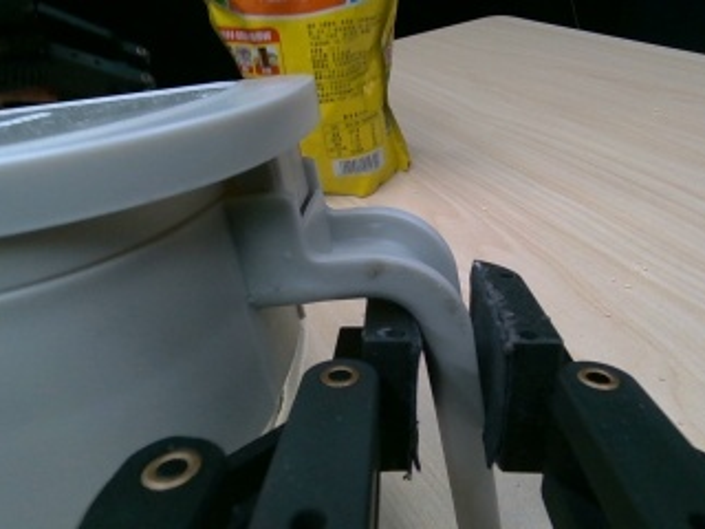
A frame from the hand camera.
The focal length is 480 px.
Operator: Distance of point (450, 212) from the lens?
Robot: I'd say 26.2 centimetres.
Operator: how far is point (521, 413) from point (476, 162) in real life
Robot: Roughly 25.1 centimetres in a straight line.
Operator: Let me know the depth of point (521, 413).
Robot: It's roughly 7.4 centimetres from the lens.
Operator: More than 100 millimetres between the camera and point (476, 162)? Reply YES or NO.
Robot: YES
